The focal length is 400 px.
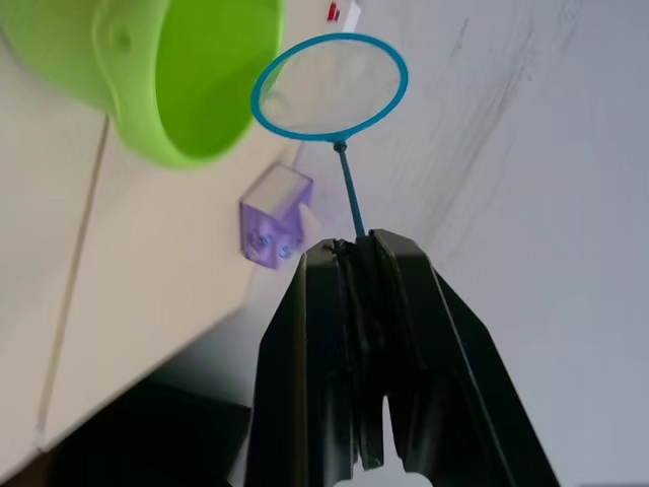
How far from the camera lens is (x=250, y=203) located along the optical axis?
512 mm

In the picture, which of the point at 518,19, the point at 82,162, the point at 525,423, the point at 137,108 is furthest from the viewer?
the point at 518,19

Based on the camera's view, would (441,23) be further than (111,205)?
Yes

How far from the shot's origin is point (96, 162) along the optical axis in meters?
0.245

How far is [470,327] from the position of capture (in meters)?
0.065

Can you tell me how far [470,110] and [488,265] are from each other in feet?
0.768

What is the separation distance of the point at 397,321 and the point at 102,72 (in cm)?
14.4

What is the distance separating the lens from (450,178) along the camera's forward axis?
0.599 m

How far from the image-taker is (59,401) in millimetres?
326

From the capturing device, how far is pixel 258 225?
1.711ft

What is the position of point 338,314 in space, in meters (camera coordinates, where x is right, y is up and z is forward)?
(0.002, -0.012, 0.066)

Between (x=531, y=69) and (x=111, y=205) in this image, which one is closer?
(x=111, y=205)

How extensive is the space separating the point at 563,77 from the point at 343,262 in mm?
578

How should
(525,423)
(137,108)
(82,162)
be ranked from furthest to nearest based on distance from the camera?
(82,162), (137,108), (525,423)

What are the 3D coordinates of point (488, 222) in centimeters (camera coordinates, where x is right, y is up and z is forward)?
(24.6, 2.6, 59.7)

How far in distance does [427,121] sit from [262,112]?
455 millimetres

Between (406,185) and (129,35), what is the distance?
52.2 centimetres

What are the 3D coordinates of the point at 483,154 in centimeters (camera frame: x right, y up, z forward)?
(23.0, 12.4, 57.5)

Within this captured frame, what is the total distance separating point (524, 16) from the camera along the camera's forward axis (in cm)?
51.3

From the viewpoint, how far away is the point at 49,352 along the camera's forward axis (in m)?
0.290

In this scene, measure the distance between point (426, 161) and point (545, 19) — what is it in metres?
0.232

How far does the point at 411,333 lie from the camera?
0.063 meters

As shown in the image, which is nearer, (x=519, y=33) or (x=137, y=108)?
(x=137, y=108)
